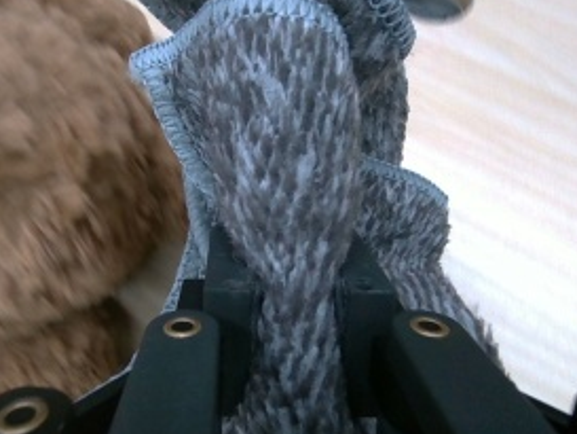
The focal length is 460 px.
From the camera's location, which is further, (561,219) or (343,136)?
(561,219)

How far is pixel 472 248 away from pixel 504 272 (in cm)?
1.7

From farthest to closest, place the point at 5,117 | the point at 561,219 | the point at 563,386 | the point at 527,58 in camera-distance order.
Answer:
the point at 527,58 → the point at 561,219 → the point at 563,386 → the point at 5,117

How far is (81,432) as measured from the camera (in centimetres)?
6.1

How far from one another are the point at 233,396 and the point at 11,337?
0.382 feet

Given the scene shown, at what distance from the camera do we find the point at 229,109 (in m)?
0.077

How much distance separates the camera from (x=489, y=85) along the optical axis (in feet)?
0.899

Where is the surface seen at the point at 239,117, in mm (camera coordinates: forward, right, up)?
(77, -8, 17)

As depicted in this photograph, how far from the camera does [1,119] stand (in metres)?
0.144

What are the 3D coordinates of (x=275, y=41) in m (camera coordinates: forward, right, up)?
(0.074, -0.002, 0.028)

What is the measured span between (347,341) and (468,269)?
0.168 metres

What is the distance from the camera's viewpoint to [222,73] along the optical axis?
0.251ft

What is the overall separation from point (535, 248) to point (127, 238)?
0.190m

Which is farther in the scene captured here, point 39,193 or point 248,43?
point 39,193

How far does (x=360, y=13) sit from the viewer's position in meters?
0.086

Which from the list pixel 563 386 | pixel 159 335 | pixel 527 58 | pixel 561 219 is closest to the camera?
pixel 159 335

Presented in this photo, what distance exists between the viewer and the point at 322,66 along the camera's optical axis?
75mm

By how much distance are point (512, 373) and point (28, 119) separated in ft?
0.718

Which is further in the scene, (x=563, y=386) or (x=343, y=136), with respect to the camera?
(x=563, y=386)

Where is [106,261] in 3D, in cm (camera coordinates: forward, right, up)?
(15.8, -6.5, -1.6)

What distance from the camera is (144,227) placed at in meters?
0.172

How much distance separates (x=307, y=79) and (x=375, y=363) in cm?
4.8

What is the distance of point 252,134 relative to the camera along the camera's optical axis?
0.076 metres
